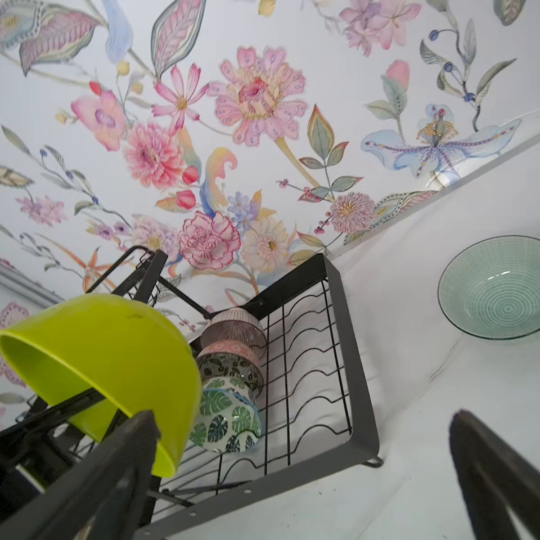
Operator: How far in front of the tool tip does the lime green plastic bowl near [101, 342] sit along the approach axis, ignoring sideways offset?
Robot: 1.8 inches
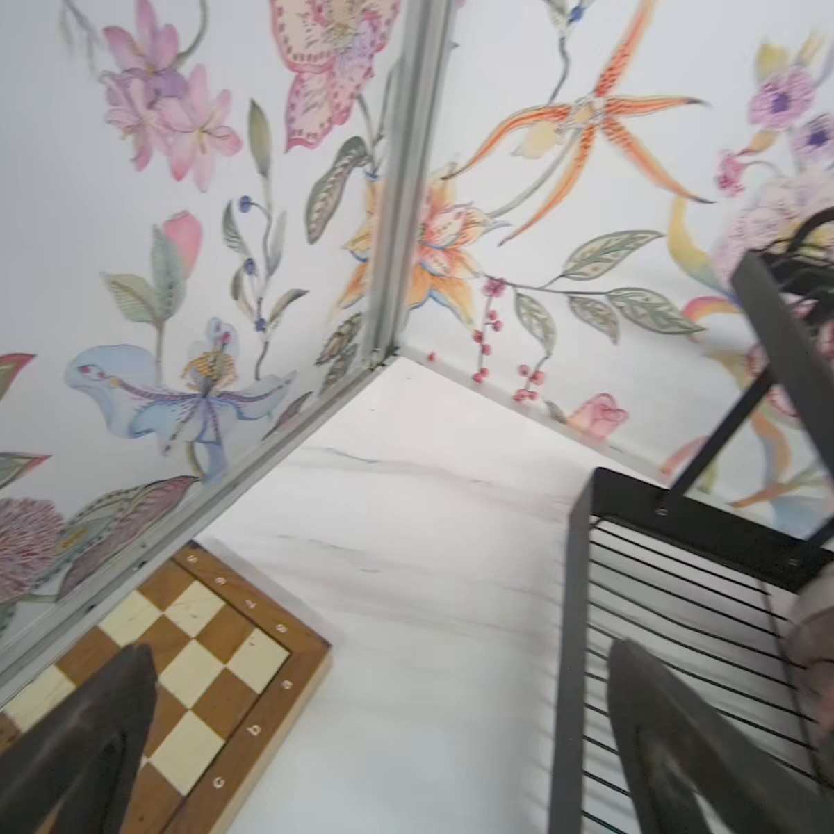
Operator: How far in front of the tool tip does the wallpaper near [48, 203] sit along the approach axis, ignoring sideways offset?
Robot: 8.1 inches
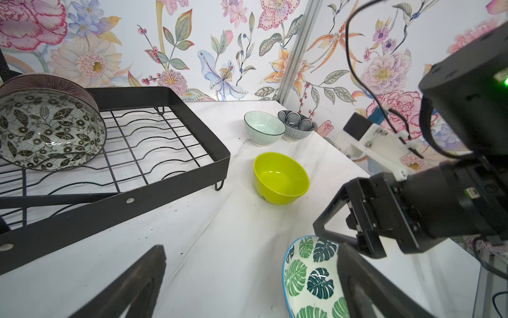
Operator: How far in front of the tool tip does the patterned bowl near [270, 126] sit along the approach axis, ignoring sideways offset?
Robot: 16.8 inches
